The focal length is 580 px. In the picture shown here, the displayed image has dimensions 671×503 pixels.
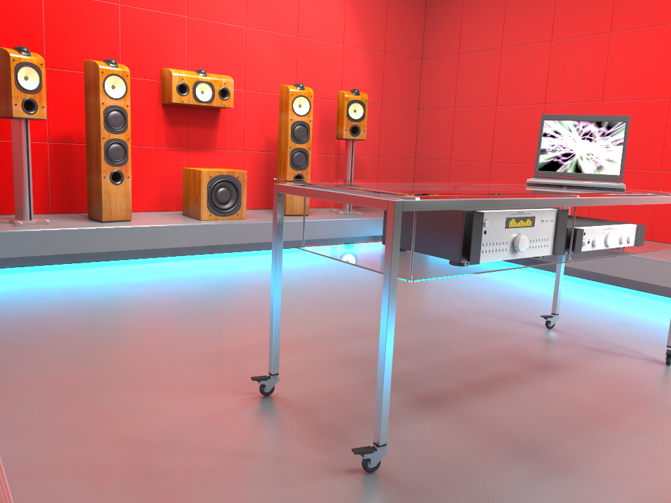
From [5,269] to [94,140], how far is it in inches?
38.2

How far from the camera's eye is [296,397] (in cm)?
185

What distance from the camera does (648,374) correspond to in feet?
7.25

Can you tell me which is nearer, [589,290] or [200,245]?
[589,290]

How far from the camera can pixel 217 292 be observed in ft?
10.3

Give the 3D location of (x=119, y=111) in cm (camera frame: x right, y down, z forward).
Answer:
(-140, -91, 377)

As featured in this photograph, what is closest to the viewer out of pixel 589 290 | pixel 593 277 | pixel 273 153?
pixel 589 290

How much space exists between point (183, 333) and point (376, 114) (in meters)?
3.81

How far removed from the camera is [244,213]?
434 cm

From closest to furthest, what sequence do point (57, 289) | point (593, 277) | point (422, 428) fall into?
point (422, 428) < point (57, 289) < point (593, 277)

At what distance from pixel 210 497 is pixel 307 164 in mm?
3597

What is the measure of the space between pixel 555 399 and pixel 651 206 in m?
2.83

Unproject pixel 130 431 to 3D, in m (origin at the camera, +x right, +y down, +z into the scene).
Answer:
(-0.56, 0.49, 1.59)

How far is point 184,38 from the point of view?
176 inches

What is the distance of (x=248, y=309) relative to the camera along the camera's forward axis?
284cm

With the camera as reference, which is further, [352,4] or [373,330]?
[352,4]

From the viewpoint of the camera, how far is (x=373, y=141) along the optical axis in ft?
18.8

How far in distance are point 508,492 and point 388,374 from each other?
1.30ft

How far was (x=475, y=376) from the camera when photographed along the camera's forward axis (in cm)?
211

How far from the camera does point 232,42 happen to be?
471 cm

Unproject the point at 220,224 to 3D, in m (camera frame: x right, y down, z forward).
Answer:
(-0.80, -0.18, 4.05)

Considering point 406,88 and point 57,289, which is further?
point 406,88

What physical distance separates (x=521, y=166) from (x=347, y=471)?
414 cm
